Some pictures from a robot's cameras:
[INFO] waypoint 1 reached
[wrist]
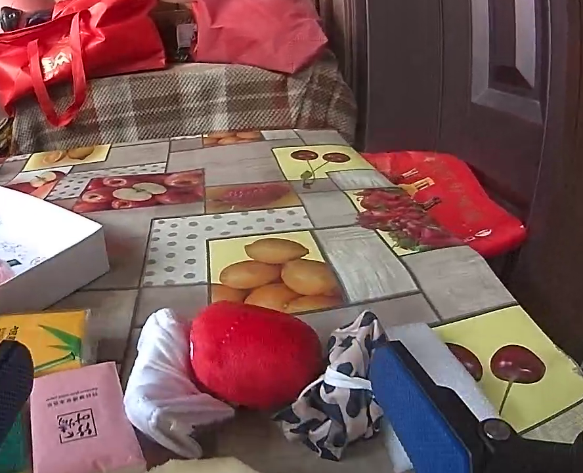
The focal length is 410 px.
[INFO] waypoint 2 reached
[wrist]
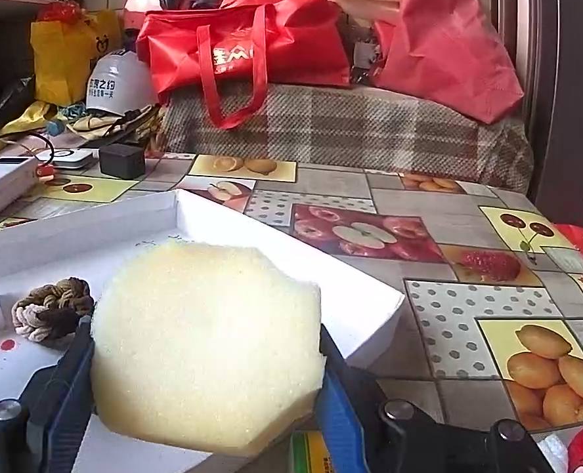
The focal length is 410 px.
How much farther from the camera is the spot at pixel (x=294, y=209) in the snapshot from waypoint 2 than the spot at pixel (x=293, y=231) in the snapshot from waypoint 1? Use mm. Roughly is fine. 89 mm
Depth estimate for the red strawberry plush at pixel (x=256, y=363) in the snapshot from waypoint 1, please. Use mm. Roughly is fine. 171 mm
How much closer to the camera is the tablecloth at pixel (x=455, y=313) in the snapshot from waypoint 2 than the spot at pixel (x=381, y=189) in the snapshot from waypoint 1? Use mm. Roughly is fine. 160 mm
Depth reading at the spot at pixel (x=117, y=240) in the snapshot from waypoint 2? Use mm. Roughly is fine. 343 mm
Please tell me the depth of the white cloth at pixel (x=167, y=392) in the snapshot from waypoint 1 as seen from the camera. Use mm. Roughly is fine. 164 mm
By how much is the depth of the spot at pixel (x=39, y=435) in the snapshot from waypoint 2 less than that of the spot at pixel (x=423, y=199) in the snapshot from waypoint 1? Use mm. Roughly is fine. 641 mm
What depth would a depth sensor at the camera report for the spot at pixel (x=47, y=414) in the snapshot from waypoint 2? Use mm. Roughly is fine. 65 mm
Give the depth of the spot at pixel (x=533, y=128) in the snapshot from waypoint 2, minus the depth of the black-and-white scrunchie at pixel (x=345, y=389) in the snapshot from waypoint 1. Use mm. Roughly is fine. 540 mm
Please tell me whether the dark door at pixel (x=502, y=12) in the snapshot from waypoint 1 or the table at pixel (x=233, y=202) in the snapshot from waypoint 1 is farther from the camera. the dark door
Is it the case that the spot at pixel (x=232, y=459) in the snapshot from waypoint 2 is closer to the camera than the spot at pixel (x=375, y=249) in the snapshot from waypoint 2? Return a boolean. true
